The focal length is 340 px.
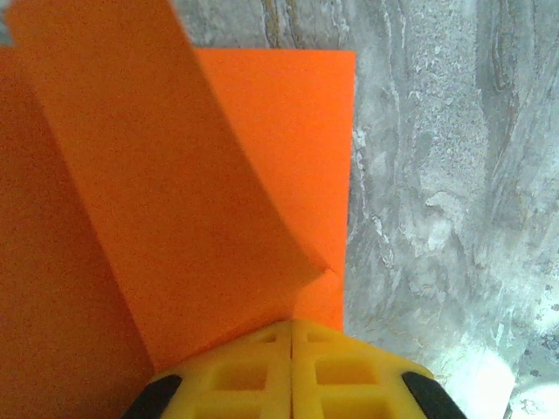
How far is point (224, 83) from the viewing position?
0.204 feet

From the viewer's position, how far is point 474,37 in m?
0.13

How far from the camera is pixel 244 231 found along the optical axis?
7.3 cm

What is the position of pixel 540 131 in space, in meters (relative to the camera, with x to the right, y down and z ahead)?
(0.183, -0.056, 0.242)

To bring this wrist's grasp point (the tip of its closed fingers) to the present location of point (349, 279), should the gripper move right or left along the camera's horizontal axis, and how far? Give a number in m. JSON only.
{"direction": "right", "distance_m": 0.020}

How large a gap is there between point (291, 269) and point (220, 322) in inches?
0.84

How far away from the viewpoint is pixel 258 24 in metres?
0.07

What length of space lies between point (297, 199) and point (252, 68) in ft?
0.10

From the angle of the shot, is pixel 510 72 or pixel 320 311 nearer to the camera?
pixel 320 311

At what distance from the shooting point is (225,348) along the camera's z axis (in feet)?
0.24

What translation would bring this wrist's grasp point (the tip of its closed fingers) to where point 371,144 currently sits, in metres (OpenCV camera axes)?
(0.025, -0.054, 0.008)

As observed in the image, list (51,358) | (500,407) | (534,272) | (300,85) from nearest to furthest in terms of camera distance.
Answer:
1. (51,358)
2. (300,85)
3. (534,272)
4. (500,407)

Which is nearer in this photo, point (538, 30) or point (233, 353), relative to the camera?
point (233, 353)

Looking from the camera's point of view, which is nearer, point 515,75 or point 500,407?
point 515,75

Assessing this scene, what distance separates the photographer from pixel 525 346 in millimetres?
478

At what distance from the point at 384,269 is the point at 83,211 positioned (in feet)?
0.34

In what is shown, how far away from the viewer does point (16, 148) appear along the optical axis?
0.148 feet

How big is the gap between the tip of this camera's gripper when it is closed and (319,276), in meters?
0.02

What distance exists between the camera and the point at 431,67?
115 millimetres

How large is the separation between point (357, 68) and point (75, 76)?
66mm

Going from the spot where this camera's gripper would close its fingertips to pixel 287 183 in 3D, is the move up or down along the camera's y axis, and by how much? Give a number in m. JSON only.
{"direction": "up", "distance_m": 0.041}

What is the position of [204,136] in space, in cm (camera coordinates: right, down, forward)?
(-1.4, -1.3, 6.2)

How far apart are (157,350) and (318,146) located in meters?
0.06

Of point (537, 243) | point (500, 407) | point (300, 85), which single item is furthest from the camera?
point (500, 407)

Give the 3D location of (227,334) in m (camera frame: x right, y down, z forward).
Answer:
(-0.013, 0.028, 0.076)

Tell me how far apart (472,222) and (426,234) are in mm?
57

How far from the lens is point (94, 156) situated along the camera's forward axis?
0.168 feet
